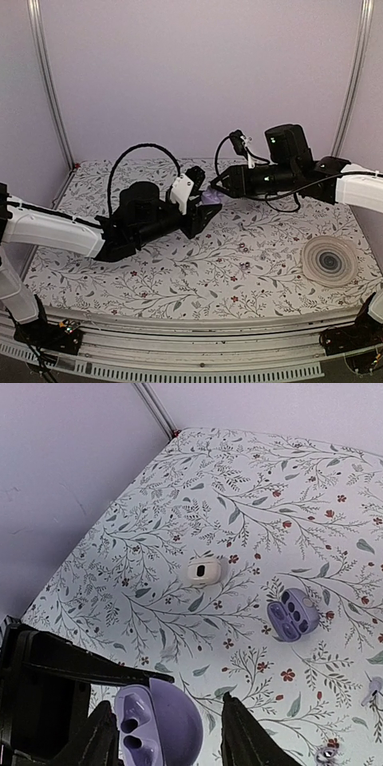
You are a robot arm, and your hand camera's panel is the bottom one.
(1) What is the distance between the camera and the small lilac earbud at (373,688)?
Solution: Approx. 22.5 centimeters
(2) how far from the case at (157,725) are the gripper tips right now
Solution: Approx. 1.9 centimeters
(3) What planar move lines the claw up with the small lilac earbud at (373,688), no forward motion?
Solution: Right: 23.4 centimeters, down: 12.6 centimeters
